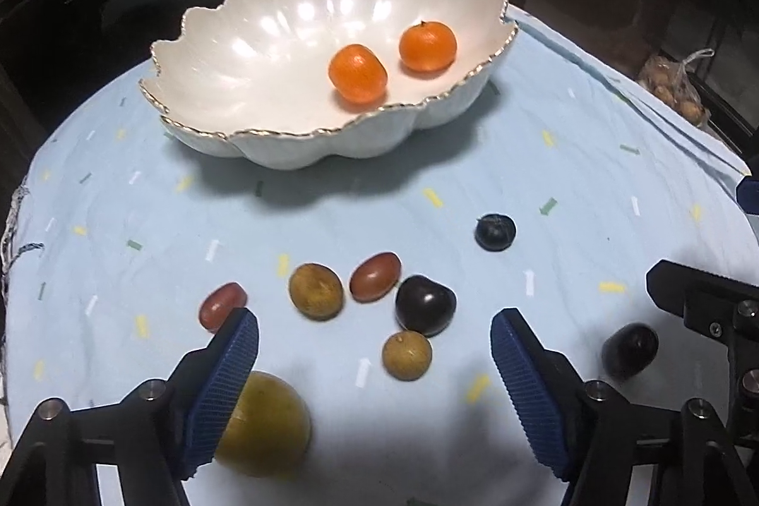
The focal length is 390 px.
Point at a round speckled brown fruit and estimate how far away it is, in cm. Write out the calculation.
Pixel: (316, 288)
Edge pixels: (288, 291), (343, 291)
Span in pixels = 343 - 288 = 55 px
Physical span ≈ 2.6 cm
Distance = focal length * physical span / span in pixels = 390 * 2.6 / 55 = 18.4 cm
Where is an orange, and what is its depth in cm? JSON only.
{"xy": [358, 74], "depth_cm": 25.2}
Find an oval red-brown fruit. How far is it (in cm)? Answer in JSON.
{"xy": [218, 305], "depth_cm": 18.8}
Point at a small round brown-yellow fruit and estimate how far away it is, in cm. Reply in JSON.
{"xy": [267, 433], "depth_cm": 12.5}
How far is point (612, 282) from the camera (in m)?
0.18
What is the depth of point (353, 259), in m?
0.21
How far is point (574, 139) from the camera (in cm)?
24.6
